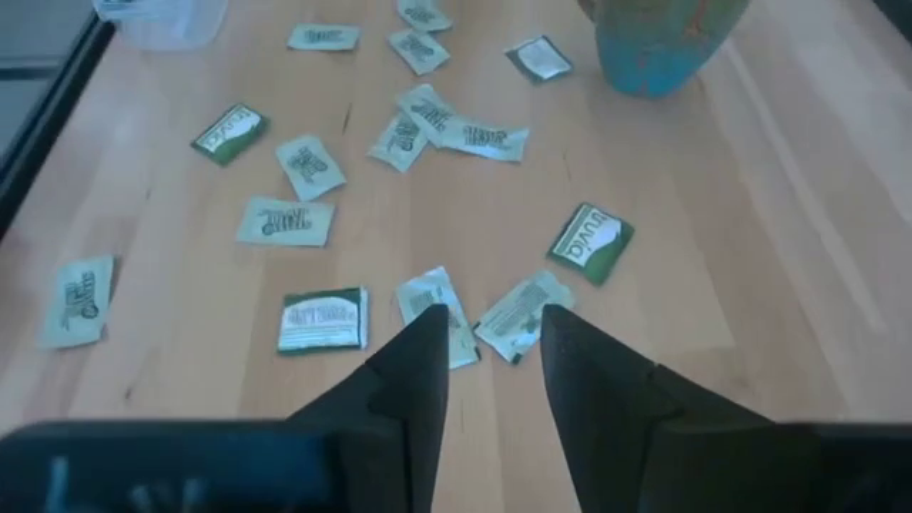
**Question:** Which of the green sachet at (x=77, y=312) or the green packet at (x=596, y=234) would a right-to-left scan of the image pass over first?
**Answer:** the green packet

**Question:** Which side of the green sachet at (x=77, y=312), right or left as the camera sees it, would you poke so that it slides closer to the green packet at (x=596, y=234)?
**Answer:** left

